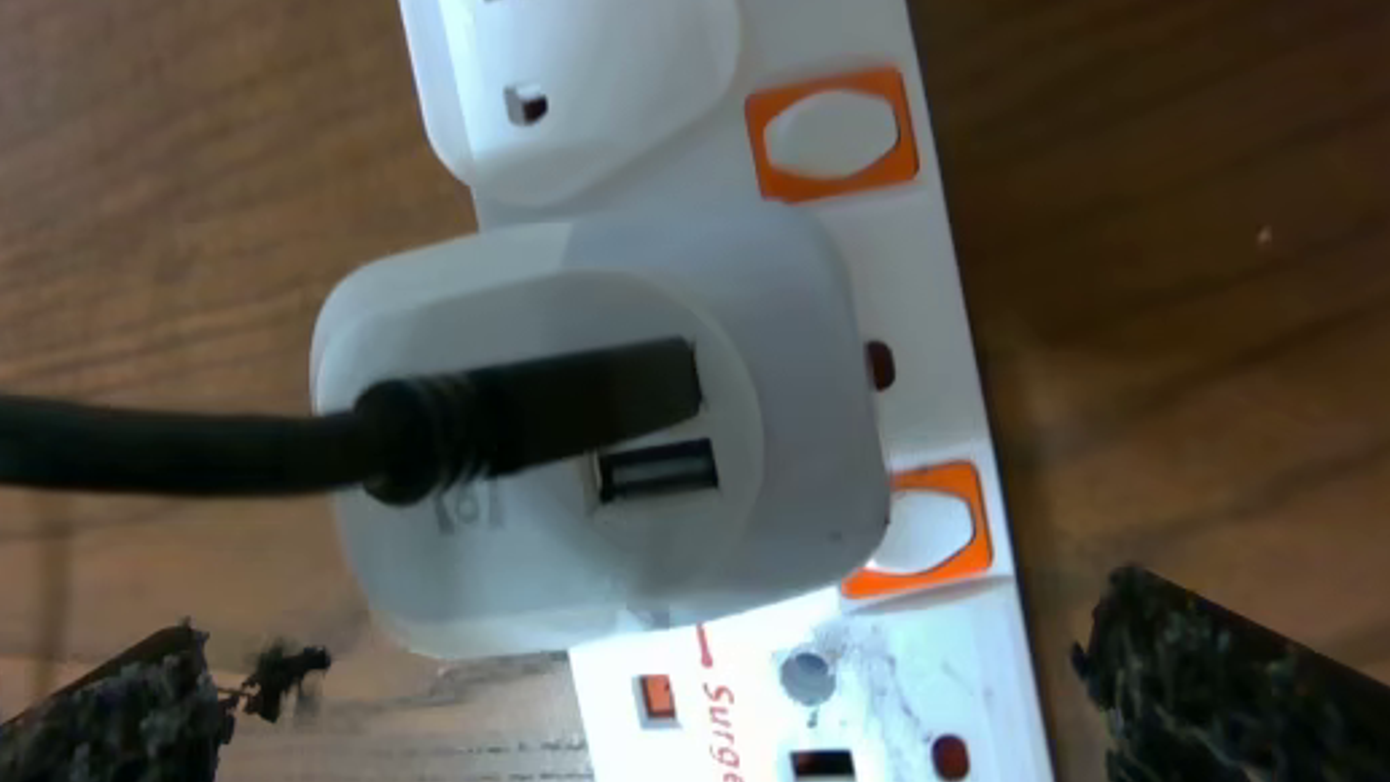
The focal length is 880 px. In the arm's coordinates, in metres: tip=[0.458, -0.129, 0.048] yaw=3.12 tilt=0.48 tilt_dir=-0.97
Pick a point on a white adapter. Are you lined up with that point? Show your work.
White adapter: at (670, 533)
Going straight down, the gripper lands at: (622, 670)
Error right in the picture ~ 0.007 m
Error up in the picture ~ 0.017 m
Picture right, in the arm's axes = (cos(yaw), sin(yaw)) = (cos(3.12), sin(3.12)) = (-1.000, 0.022)
Picture up, in the arm's axes = (-sin(yaw), cos(yaw)) = (-0.022, -1.000)
Move = error right * picture right + error up * picture up = 0.007 * (-1.000, 0.022) + 0.017 * (-0.022, -1.000) = (-0.007, -0.017) m
New position = tip + move = (0.458, -0.129) + (-0.007, -0.017) = (0.451, -0.146) m
Length of the move = sqrt((-0.007)**2 + (-0.017)**2) = 0.018 m
Lined up (within 0.02 m)? 0.018 < 0.02, so yes
